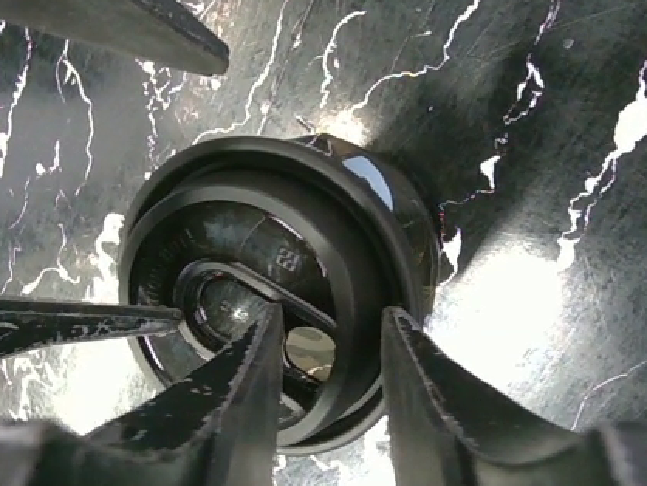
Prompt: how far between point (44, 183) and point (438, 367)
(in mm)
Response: Point (438, 367) lies at a distance from point (44, 183) of about 289 mm.

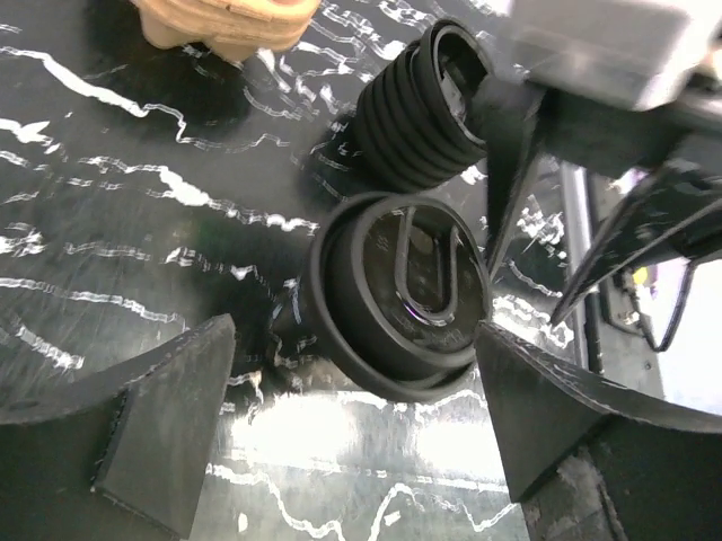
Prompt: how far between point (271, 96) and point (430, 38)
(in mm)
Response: Point (430, 38) lies at a distance from point (271, 96) of about 107 mm.

